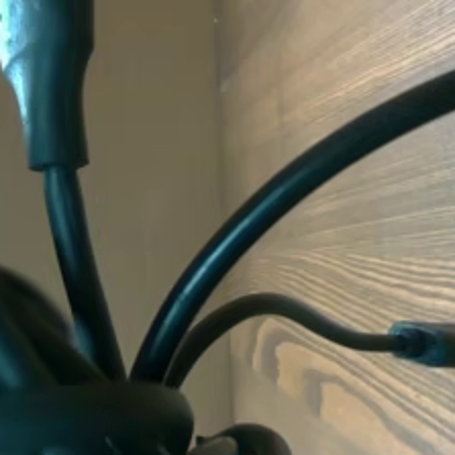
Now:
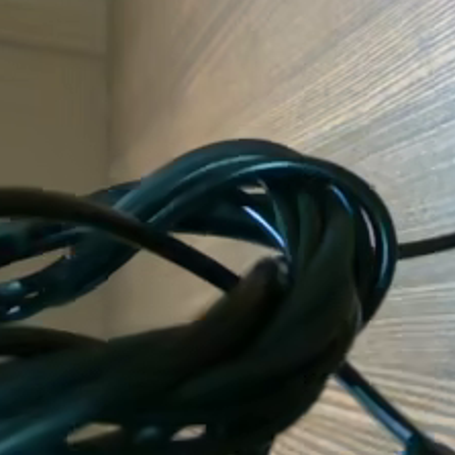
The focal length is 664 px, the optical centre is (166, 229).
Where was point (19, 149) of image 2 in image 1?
[134, 71]
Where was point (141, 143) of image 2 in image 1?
[252, 59]
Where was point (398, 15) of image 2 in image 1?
out of view
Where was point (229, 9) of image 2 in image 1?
out of view
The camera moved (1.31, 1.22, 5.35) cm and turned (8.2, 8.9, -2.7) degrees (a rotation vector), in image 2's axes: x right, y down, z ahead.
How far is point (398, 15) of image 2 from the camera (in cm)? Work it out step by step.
Same point in image 1: out of view, so can't triangulate
Depth by eye ≈ 30.7 cm
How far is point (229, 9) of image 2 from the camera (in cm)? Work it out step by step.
Same point in image 1: out of view, so can't triangulate
Depth by eye ≈ 50.6 cm
